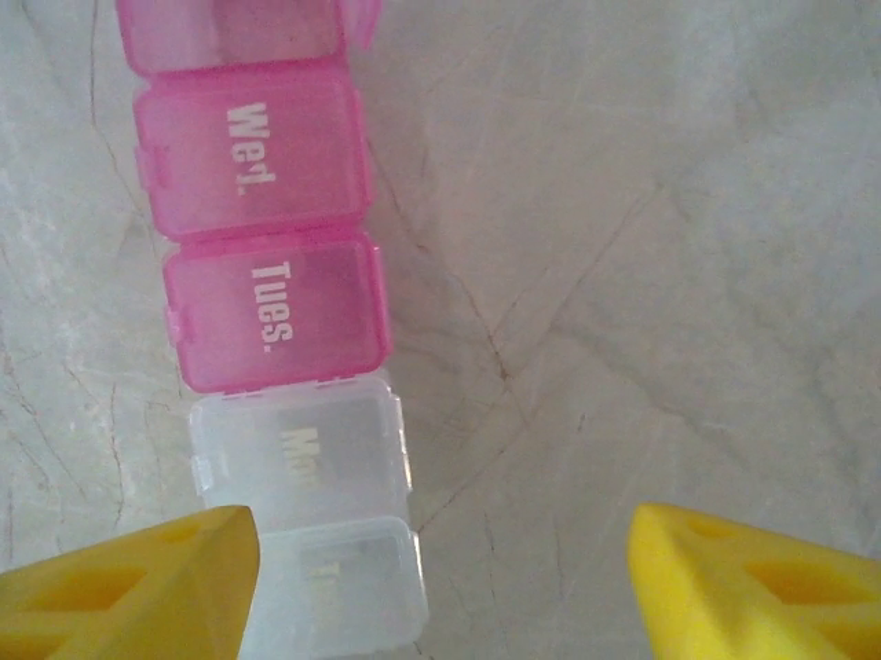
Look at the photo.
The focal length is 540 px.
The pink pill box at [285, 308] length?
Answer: Roughly 4.0 centimeters at its longest.
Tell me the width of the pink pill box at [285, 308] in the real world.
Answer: Around 2.7 centimeters across.
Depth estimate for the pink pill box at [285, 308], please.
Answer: Estimated at 10.0 centimeters.
